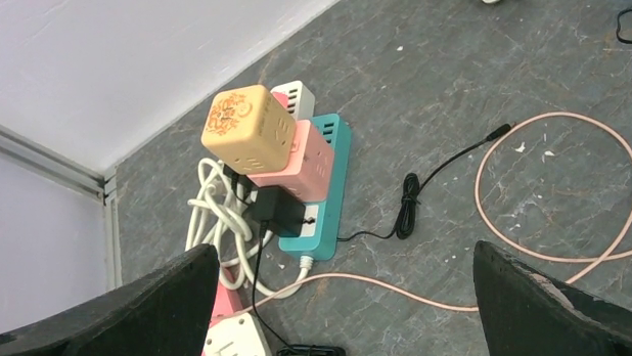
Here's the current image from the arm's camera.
If a plan requires the white adapter at (235,344) to be left of the gripper in the camera view, is that requirement met?
(a) yes (b) no
Answer: (a) yes
Cutting away the image from the bottom up, is the white adapter at (235,344) gone before the teal power strip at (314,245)?
(a) yes (b) no
Answer: (a) yes
If the robot must leave behind whichever item appears nearer the top of the photo, which of the pink adapter at (305,176) or the teal power strip does it take?
(a) the pink adapter (b) the teal power strip
Answer: (b) the teal power strip
